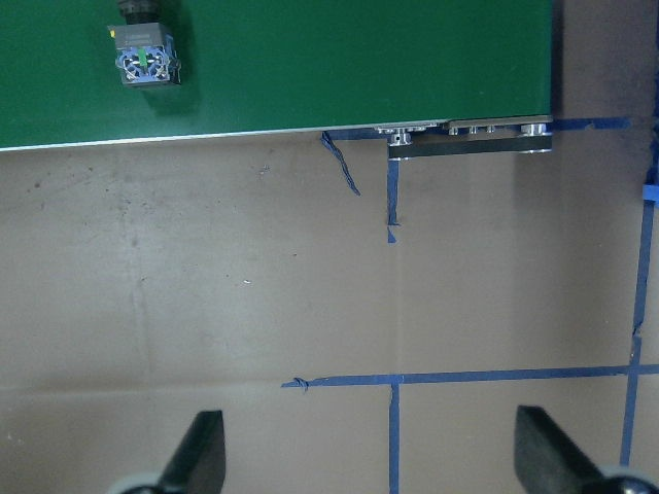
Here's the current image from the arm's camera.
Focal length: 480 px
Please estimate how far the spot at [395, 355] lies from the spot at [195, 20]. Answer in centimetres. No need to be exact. 34 centimetres
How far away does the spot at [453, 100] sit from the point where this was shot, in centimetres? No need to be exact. 36 centimetres
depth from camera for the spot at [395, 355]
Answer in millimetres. 474 millimetres
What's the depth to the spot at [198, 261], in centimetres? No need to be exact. 46 centimetres
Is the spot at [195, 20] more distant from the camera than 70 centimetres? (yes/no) No
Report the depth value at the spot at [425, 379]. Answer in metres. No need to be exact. 0.48 metres
